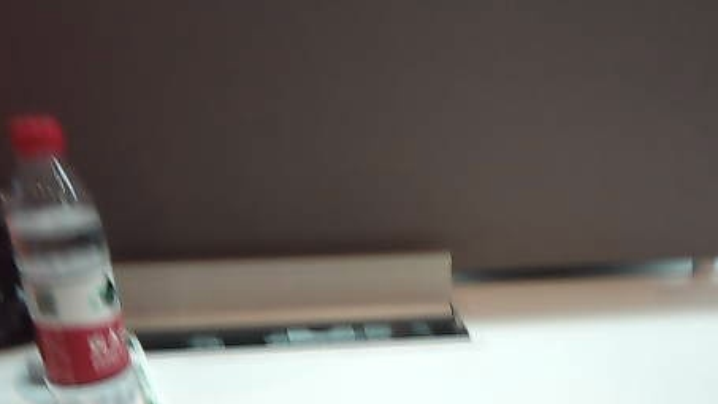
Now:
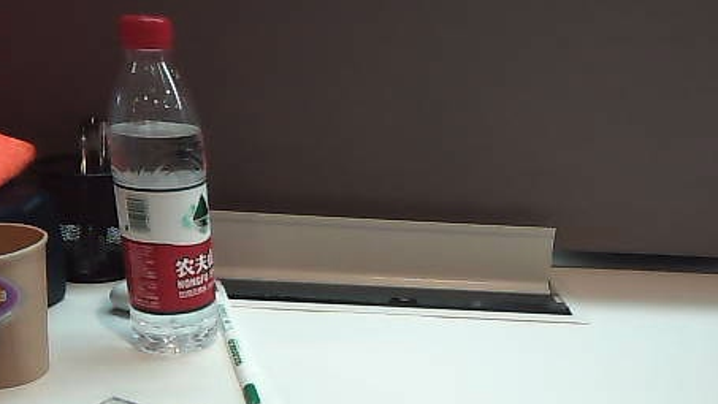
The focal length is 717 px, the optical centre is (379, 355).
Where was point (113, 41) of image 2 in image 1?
[3, 112]
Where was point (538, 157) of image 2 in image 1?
[427, 189]
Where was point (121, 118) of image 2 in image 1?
[19, 206]
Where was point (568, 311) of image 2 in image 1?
[467, 332]
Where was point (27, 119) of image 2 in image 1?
out of view
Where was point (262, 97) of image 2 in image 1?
[158, 154]
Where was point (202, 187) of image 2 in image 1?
[105, 266]
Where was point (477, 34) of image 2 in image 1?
[358, 82]
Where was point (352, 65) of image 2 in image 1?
[243, 118]
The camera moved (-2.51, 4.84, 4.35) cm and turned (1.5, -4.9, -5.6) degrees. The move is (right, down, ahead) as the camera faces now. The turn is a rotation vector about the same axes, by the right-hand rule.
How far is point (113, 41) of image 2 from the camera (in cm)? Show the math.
In image 1: (3, 112)
Lens distortion: small
Without the rotation = (3, 112) rotated by (-1.5, 4.9, 5.6) degrees = (104, 111)
Parallax in y = 111 - 41 = 70 px
Pixels from centre = 111 - 355 = -244 px
Depth = (focal length * move down - pixels from centre * move ahead) / parallax = (717 * 4.84 - (-244) * 4.35) / 70 = (3470.28 - (-1061.4)) / 70 = 4531.68 / 70 = 64.7 cm
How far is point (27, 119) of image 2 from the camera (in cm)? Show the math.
In image 1: out of view, so can't triangulate
Depth by eye ~ 69.0 cm
